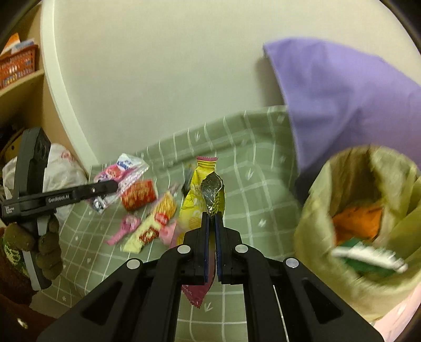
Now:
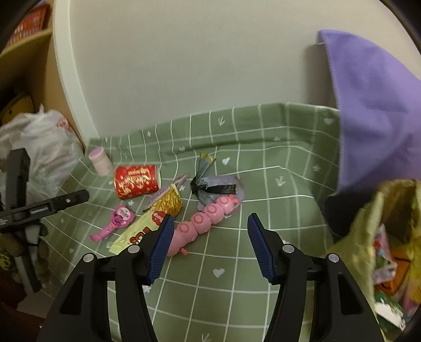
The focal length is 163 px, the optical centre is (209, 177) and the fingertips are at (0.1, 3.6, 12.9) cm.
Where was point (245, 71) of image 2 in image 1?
[209, 92]
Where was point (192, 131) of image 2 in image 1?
[176, 148]
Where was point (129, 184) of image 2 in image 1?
[133, 197]
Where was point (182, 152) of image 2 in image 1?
[171, 167]
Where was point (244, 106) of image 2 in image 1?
[213, 120]
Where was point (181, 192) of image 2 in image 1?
[175, 197]
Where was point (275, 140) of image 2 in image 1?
[243, 144]
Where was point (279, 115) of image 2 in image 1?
[241, 121]
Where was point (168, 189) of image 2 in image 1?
[164, 196]
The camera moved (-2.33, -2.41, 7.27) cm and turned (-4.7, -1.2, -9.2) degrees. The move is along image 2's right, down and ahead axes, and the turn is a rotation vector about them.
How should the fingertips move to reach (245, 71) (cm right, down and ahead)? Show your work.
In image 1: (209, 92)
Lens distortion: too large to triangulate
Depth ≈ 24.6 cm
Right of the camera ≈ 6.5 cm
Down from the camera ≈ -19.3 cm
Offset = (right, down, depth) - fingertips = (6.5, -19.3, 24.6) - (0.1, 3.6, 12.9) = (6.4, -22.9, 11.7) cm
Between the fingers? no
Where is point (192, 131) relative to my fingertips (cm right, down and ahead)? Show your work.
In image 1: (176, 148)
Lens distortion: small
Corrected for the turn = (176, 148) rotated by (4.7, 1.2, 9.2) degrees = (185, 129)
Disparity in x = 185 - 192 = -7 px, too small to triangulate
Depth ≈ 31.4 cm
Right of the camera ≈ -3.5 cm
Down from the camera ≈ -9.1 cm
Offset = (right, down, depth) - fingertips = (-3.5, -9.1, 31.4) - (0.1, 3.6, 12.9) = (-3.6, -12.7, 18.5) cm
Between the fingers? no
